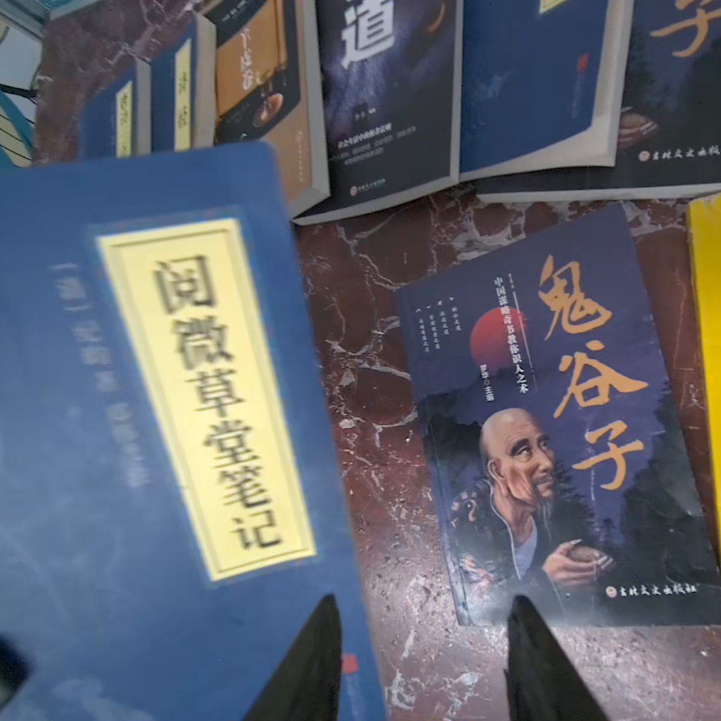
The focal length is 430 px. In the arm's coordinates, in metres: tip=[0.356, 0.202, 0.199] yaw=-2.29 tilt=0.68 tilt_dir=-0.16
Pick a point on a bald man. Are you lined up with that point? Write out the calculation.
Bald man: pixel (516, 469)
Going straight down, the gripper lands at: (537, 495)
Error right in the picture ≈ -0.012 m
Error up in the picture ≈ 0.014 m
Picture right, in the arm's axes = (cos(yaw), sin(yaw)) = (cos(-2.29), sin(-2.29)) = (-0.659, -0.752)
Picture up, in the arm's axes = (-sin(yaw), cos(yaw)) = (0.752, -0.659)
Move = error right * picture right + error up * picture up = -0.012 * (-0.659, -0.752) + 0.014 * (0.752, -0.659) = (0.018, 0.000) m
Goal = tip + move = (0.356, 0.202) + (0.018, 0.000) = (0.374, 0.202) m
Length of the move = sqrt(0.018^2 + 0.000^2) = 0.018 m
Lined up (within 0.02 m)? 0.018 < 0.02, so yes
